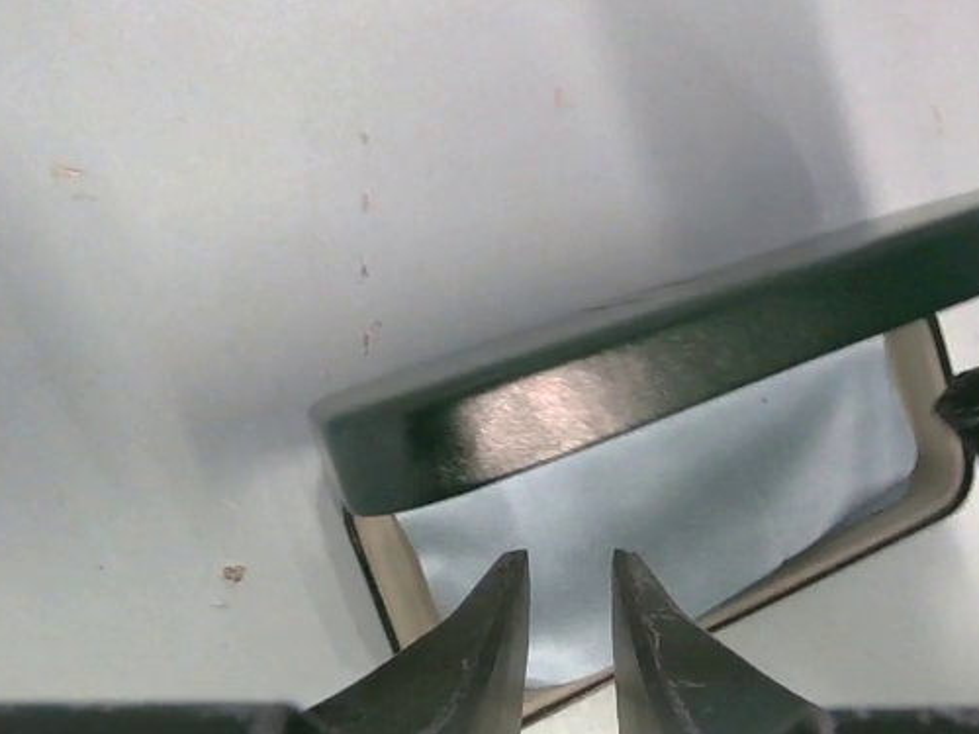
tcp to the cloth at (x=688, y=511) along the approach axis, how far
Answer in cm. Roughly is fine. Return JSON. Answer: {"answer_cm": 3}
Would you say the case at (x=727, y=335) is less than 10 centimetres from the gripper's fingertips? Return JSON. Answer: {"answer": true}
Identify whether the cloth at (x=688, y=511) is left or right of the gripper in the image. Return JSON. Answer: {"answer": "right"}
